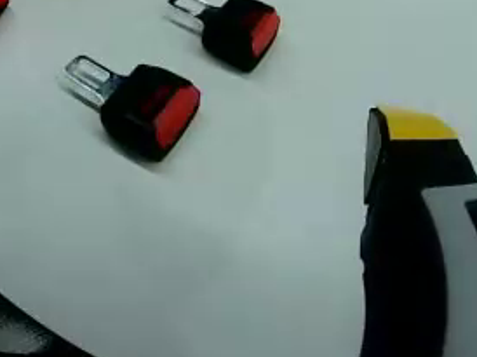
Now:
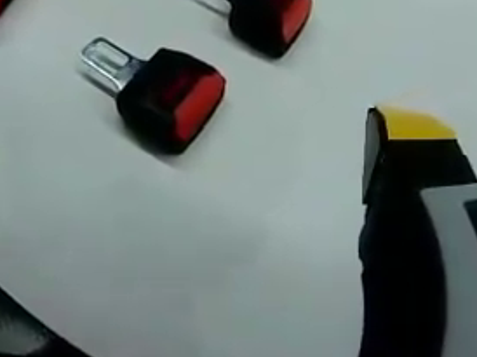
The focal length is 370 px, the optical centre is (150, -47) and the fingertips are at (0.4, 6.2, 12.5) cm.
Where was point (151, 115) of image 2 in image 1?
[133, 126]
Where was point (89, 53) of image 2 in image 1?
[72, 69]
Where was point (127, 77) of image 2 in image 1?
[109, 91]
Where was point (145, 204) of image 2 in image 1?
[130, 209]
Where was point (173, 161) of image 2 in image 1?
[154, 168]
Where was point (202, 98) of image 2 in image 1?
[179, 109]
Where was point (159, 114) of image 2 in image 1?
[140, 124]
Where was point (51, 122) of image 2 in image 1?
[38, 134]
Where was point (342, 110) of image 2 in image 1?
[312, 118]
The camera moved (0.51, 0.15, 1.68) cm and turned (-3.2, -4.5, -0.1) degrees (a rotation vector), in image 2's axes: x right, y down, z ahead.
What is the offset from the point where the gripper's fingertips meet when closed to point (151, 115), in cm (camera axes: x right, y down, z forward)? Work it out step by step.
In image 1: (133, 126)
Lens distortion: too large to triangulate
Depth by eye ≈ 18.3 cm
Right of the camera ≈ 0.1 cm
Down from the camera ≈ 8.6 cm
Offset = (right, down, depth) - fingertips = (0.1, 8.6, 18.3) - (0.4, 6.2, 12.5) = (-0.3, 2.4, 5.8) cm
Would the fingertips close on that exact spot? no
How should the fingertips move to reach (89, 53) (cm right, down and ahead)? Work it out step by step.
In image 1: (72, 69)
Lens distortion: too large to triangulate
Depth by eye ≈ 23.8 cm
Right of the camera ≈ -4.0 cm
Down from the camera ≈ 6.6 cm
Offset = (right, down, depth) - fingertips = (-4.0, 6.6, 23.8) - (0.4, 6.2, 12.5) = (-4.4, 0.4, 11.3) cm
Would the fingertips close on that exact spot? no
